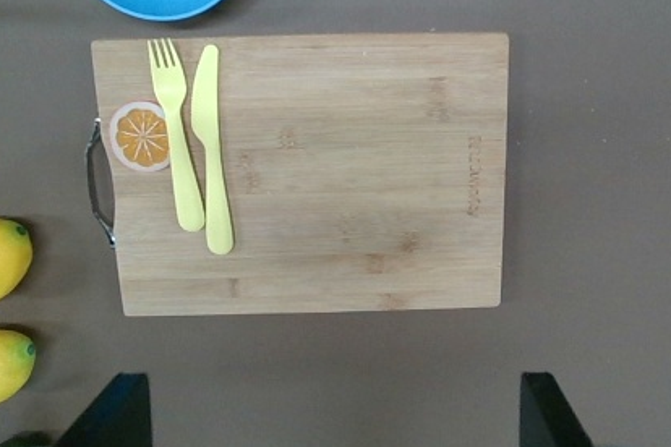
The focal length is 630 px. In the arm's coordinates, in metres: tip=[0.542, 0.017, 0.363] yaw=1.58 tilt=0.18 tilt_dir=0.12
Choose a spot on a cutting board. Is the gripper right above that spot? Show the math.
Cutting board: pixel (365, 138)
Spot straight below the gripper: (354, 112)
Gap right in the image ≈ 0.008 m
Gap up in the image ≈ -0.022 m
Image right, in the arm's axes = (cos(yaw), sin(yaw)) = (cos(1.58), sin(1.58)) = (-0.009, 1.000)
Image up, in the arm's axes = (-sin(yaw), cos(yaw)) = (-1.000, -0.009)
Move = gap right · image right + gap up · image up = 0.008 · (-0.009, 1.000) + (-0.022) · (-1.000, -0.009) = (0.022, 0.008) m
New position = tip + move = (0.542, 0.017) + (0.022, 0.008) = (0.564, 0.025) m
Distance to move = √(0.022² + 0.008²) = 0.023 m
Lined up (within 0.02 m)? 0.023 ≥ 0.02, so no
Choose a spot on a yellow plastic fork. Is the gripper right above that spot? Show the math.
Yellow plastic fork: pixel (167, 70)
Spot straight below the gripper: (354, 112)
Gap right in the image ≈ -0.145 m
Gap up in the image ≈ 0.037 m
Image right, in the arm's axes = (cos(yaw), sin(yaw)) = (cos(1.58), sin(1.58)) = (-0.009, 1.000)
Image up, in the arm's axes = (-sin(yaw), cos(yaw)) = (-1.000, -0.009)
Move = gap right · image right + gap up · image up = -0.145 · (-0.009, 1.000) + 0.037 · (-1.000, -0.009) = (-0.036, -0.145) m
New position = tip + move = (0.542, 0.017) + (-0.036, -0.145) = (0.506, -0.128) m
Distance to move = √((-0.036)² + (-0.145)²) = 0.149 m
Lined up (within 0.02 m)? 0.149 ≥ 0.02, so no
